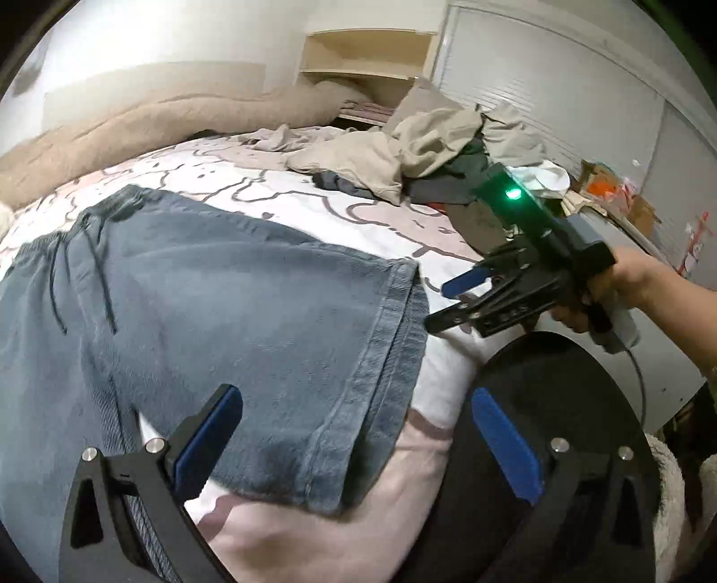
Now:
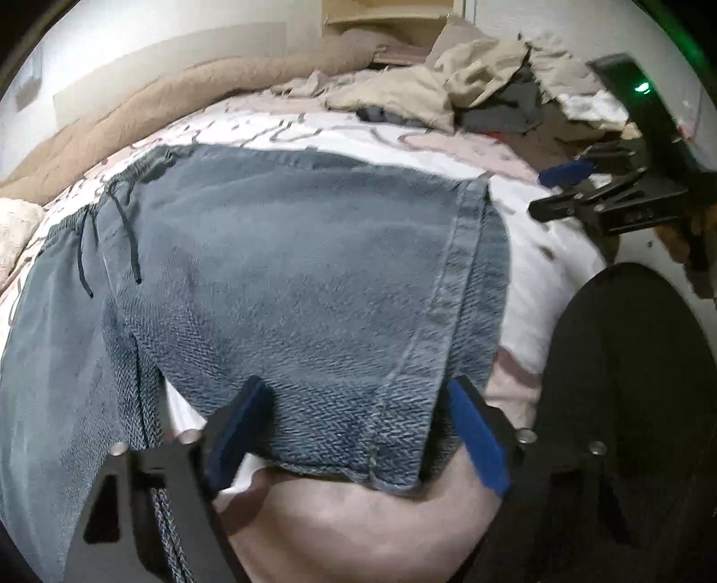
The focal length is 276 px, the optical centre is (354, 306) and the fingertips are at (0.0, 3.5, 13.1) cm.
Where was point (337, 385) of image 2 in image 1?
[280, 434]
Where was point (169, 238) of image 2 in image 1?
[140, 292]
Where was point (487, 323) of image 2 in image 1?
[399, 390]
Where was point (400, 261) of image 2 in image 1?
[335, 337]
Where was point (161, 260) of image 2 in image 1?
[133, 314]
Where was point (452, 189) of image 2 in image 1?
[386, 271]
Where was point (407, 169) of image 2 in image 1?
[348, 248]
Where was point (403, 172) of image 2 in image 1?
[345, 252]
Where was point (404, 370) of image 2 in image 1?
[330, 426]
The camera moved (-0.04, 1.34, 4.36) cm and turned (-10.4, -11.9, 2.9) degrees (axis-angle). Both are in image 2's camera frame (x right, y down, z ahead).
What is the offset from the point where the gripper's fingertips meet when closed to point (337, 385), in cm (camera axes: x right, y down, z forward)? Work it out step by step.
Same point in image 1: (280, 434)
Lens distortion: too large to triangulate
Depth by eye ≈ 12.0 cm
Right of the camera = (x − centre x) × depth / focal length = (337 − 354) × 12.0 / 276 = -0.7 cm
Down from the camera = (y − centre y) × depth / focal length = (385 − 306) × 12.0 / 276 = 3.4 cm
From the fingertips = (right, down, depth) − fingertips = (-0.7, 3.4, 12.0) − (0.0, 3.5, 13.1) = (-0.7, -0.1, -1.1) cm
Between the fingers? yes
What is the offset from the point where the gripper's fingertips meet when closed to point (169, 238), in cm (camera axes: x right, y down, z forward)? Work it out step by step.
Same point in image 1: (140, 292)
Lens distortion: too large to triangulate
Depth by eye ≈ 19.6 cm
Right of the camera ≈ -16.2 cm
Down from the camera ≈ -6.0 cm
From the fingertips = (right, down, depth) − fingertips = (-16.2, -6.0, 19.6) − (0.0, 3.5, 13.1) = (-16.2, -9.5, 6.5) cm
Between the fingers? no
